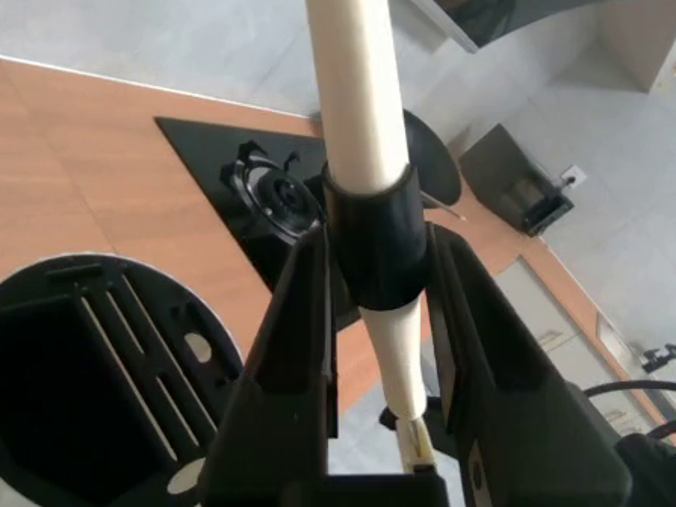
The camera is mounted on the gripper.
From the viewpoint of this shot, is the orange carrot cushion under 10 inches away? I don't see an orange carrot cushion.
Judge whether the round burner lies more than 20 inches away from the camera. yes
